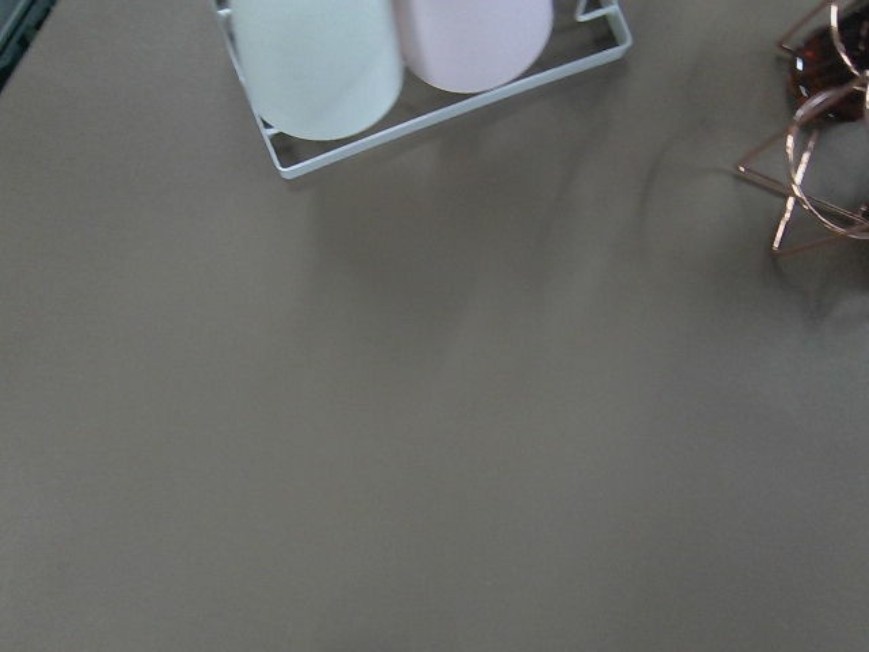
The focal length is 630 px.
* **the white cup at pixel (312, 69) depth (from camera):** 0.25m
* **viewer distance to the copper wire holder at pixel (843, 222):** 0.40m
